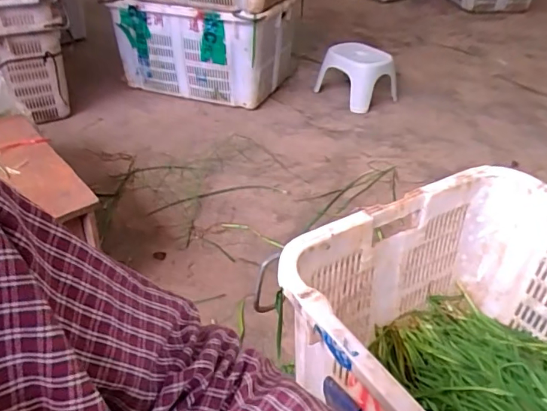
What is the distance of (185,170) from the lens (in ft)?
4.485

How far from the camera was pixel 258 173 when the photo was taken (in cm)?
140.2

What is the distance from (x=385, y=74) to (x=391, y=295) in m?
1.129

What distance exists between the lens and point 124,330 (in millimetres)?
274

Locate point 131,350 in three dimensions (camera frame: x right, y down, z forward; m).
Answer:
(-0.084, 0.085, 0.275)

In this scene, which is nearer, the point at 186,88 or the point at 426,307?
the point at 426,307

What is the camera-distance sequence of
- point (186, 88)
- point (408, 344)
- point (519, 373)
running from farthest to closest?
point (186, 88)
point (408, 344)
point (519, 373)

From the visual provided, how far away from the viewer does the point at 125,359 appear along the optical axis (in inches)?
10.56

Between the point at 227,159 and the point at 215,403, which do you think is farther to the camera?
the point at 227,159

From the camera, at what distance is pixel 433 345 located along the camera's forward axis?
78.9cm

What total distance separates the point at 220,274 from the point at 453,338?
51.9 cm

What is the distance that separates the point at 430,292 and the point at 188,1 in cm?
110.9

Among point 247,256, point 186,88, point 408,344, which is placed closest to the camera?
point 408,344

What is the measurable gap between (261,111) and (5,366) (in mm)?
1538

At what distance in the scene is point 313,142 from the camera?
5.067 feet

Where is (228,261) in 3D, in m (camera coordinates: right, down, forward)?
(-0.107, 0.132, 1.108)

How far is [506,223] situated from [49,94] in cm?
135.6

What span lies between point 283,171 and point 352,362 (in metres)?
0.968

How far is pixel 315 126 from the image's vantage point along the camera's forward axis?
163.0 cm

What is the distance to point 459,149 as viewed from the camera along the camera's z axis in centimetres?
157.1

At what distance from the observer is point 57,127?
1530 mm

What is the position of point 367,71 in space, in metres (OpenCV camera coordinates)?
(0.336, -0.481, 1.704)

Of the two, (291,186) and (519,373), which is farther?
(291,186)
